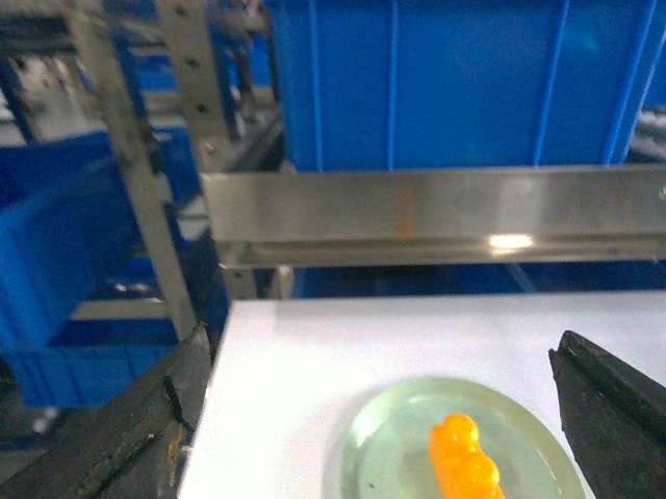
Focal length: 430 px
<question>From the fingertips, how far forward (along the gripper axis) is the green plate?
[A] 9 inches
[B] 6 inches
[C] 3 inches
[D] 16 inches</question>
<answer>B</answer>
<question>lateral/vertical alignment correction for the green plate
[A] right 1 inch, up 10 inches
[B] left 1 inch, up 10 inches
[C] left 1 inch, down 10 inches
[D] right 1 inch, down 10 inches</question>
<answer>D</answer>
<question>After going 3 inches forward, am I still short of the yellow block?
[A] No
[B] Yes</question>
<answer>B</answer>
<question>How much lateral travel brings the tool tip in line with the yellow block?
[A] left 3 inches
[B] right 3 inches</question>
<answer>B</answer>
